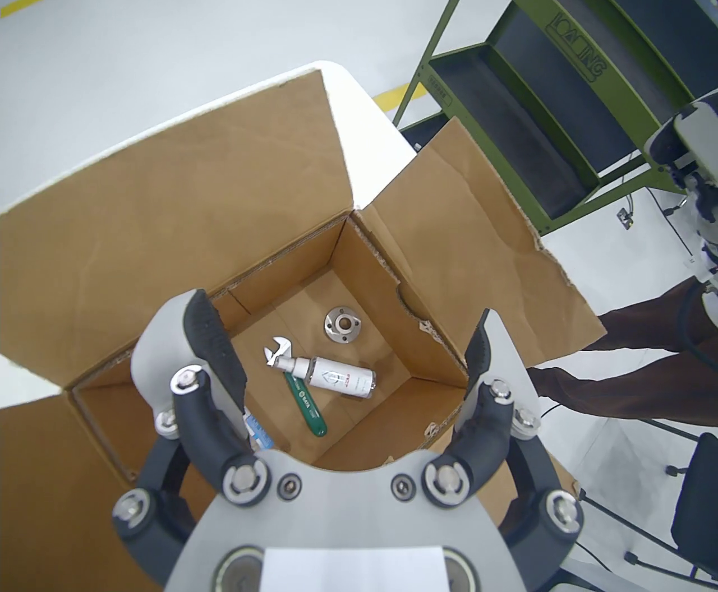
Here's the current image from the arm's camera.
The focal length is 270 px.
Operator: distance camera the spot at column 604, row 377
Robot: 123.5 centimeters.
Operator: The spot at column 251, row 333 is how far from the camera?
Robot: 32.2 centimeters.
Operator: Does the spot at column 513, row 152 fall at a range of less than 130 centimeters from the camera?
Robot: Yep.
Operator: Out of the spot at column 202, row 324 and the spot at column 150, row 508, which is closer in?
Robot: The spot at column 150, row 508.
Operator: Can you tell how far the spot at column 69, row 105 is from the camera?
Robot: 98.7 centimeters.
Operator: depth from camera for the spot at column 562, row 443
Robot: 115.3 centimeters.
